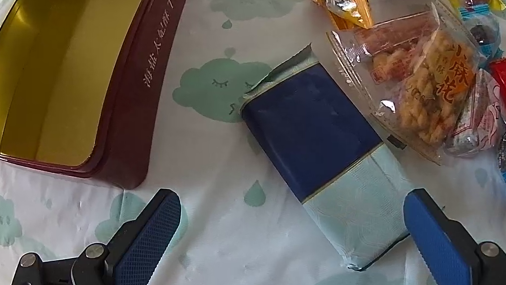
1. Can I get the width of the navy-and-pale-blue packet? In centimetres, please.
5.3 cm
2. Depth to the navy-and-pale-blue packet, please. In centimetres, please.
13.3 cm
